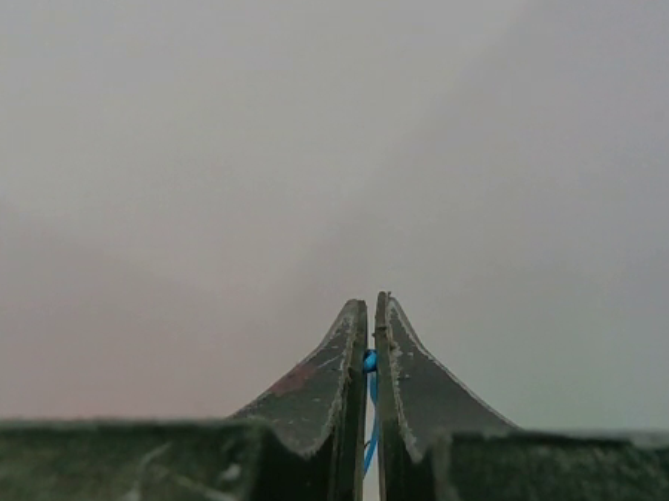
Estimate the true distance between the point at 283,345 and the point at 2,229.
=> Around 30.9 cm.
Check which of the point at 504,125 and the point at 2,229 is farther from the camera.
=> The point at 2,229 is the more distant one.
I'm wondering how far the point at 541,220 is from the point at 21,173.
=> roughly 50.4 cm
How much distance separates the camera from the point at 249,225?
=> Roughly 58.6 cm.
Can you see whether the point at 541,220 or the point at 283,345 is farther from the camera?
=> The point at 283,345 is further away.
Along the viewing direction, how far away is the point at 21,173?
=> Close to 58.4 cm.
